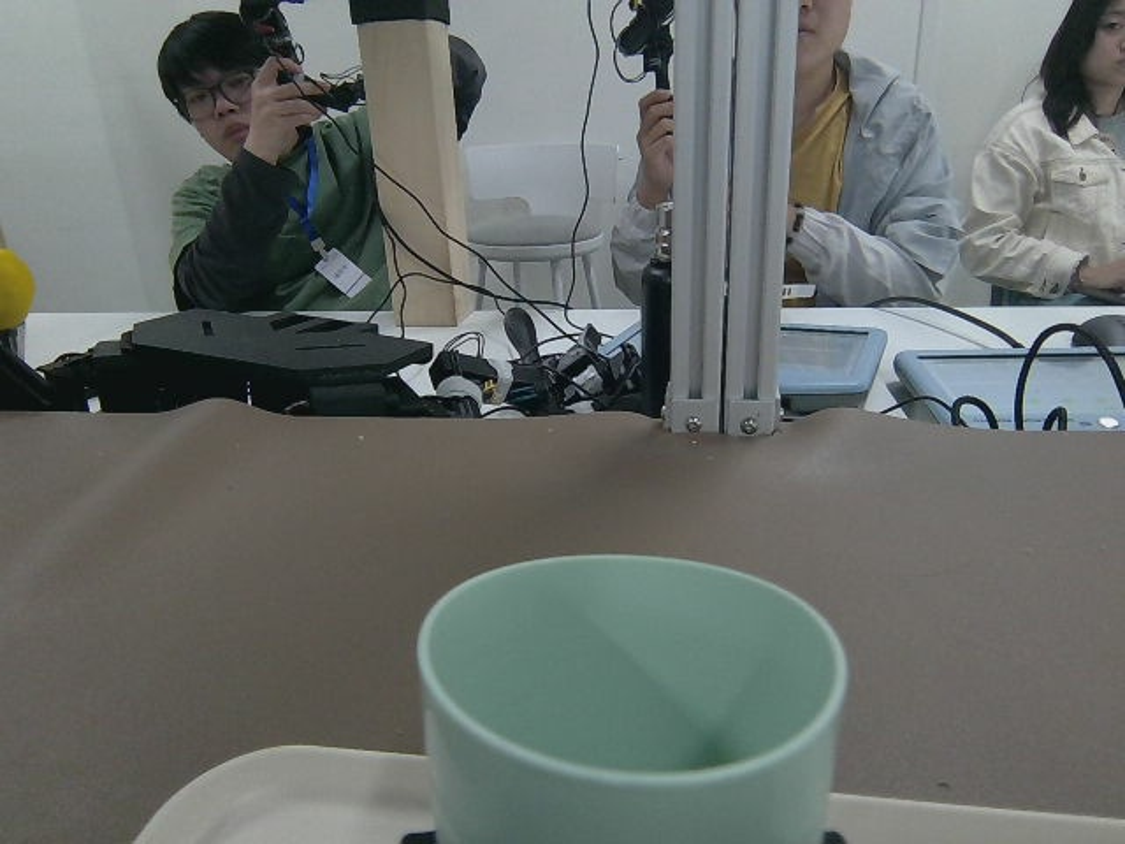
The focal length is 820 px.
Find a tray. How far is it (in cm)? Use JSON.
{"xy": [278, 795], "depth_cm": 25.8}
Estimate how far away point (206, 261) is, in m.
1.27
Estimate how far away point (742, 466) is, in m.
0.46
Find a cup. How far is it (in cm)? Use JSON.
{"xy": [616, 698], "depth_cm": 18.5}
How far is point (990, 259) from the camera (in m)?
1.78
